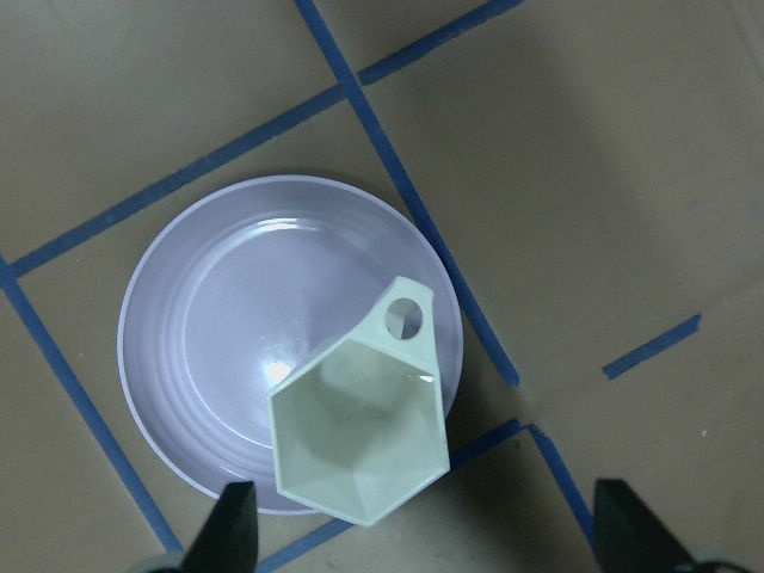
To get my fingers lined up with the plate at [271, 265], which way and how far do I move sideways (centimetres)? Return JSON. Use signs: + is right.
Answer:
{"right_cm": -8.2}
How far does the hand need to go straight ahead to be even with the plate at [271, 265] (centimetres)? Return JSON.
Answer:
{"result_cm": 18.5}
